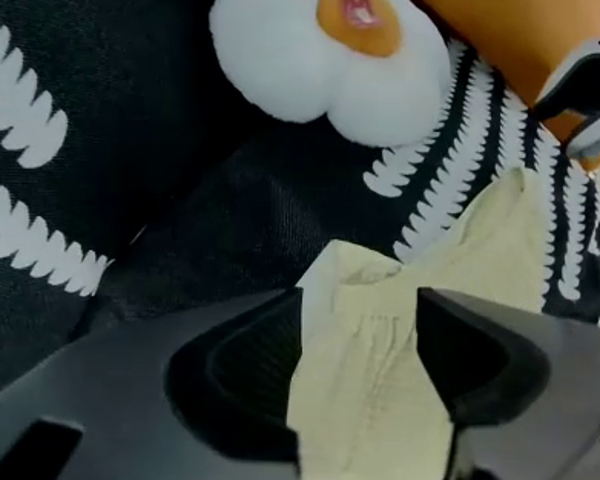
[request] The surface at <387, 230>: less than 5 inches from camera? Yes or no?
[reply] No
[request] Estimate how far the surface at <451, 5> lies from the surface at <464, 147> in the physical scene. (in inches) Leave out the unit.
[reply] 8.9
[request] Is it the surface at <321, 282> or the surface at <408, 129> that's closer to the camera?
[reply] surface at <321, 282>
